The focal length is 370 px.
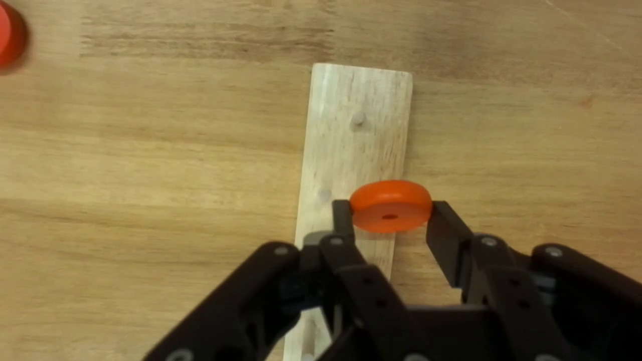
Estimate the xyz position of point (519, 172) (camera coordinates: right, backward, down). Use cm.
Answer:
(11.2, -21.0, -0.6)

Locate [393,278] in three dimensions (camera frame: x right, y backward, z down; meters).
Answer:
(0.041, -0.211, 0.055)

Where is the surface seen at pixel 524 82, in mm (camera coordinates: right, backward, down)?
(114, -207, -56)

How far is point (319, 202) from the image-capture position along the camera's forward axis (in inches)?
7.81

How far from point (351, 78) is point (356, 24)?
0.03 metres

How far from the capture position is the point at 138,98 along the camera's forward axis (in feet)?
0.66

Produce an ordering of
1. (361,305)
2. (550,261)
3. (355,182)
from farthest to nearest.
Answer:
(355,182), (550,261), (361,305)

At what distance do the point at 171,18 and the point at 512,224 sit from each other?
222 mm

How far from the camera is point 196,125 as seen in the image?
20.3 cm

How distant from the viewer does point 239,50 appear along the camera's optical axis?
0.20 meters

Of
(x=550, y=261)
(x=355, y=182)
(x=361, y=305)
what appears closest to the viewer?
(x=361, y=305)

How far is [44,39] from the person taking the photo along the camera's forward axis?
19.7 centimetres

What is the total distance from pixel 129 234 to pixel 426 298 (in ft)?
0.56

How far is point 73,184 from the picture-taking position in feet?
0.66

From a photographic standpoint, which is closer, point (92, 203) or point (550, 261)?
point (550, 261)

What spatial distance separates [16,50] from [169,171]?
100mm

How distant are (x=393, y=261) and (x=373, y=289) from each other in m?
0.12

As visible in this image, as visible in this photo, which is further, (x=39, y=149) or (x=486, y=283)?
(x=39, y=149)

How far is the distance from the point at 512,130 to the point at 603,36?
7.2 centimetres

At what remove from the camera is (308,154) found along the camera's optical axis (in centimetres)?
19.7

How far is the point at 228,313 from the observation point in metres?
0.09

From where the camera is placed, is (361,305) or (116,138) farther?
(116,138)

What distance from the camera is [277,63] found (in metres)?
0.20
